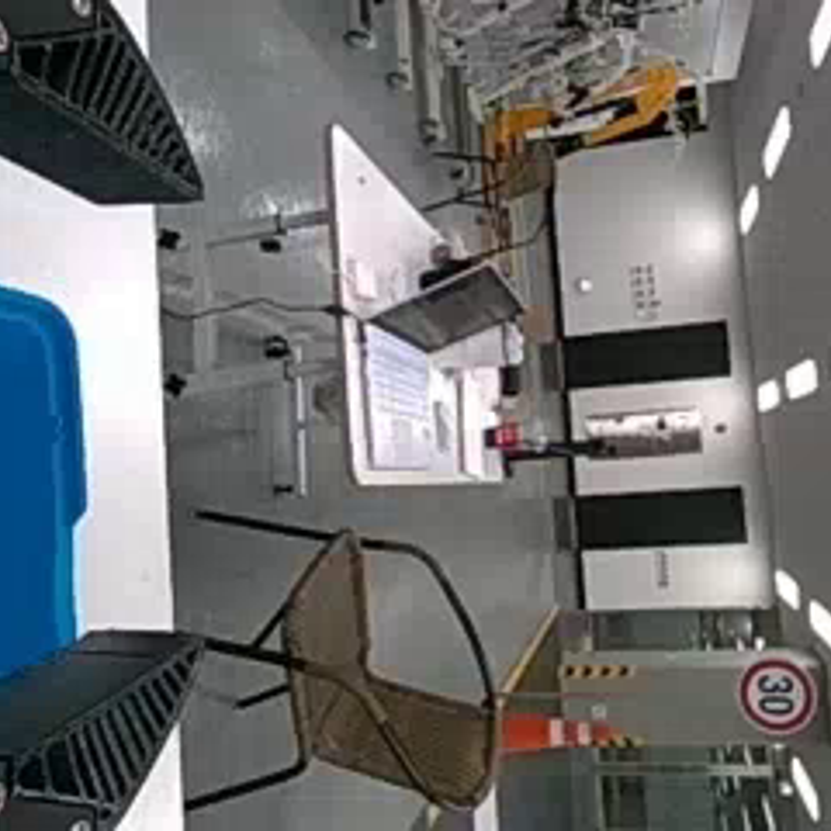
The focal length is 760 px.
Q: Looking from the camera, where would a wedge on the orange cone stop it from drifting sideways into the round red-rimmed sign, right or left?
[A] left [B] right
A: B
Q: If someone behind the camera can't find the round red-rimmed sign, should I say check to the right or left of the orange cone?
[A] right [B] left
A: A
